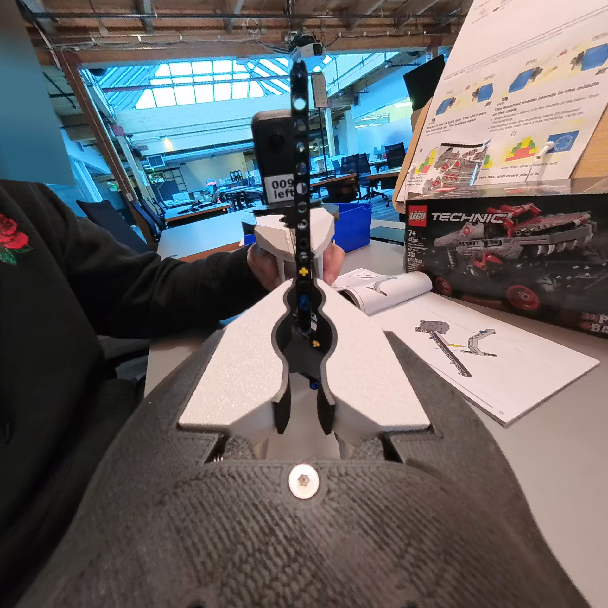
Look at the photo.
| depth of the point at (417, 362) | 8.1 centimeters |
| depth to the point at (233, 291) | 35.5 centimeters |
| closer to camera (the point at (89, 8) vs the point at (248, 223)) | the point at (248, 223) |
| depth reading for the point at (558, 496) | 15.9 centimeters |
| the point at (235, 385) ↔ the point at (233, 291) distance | 29.6 centimeters |
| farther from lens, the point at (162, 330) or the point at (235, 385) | the point at (162, 330) |
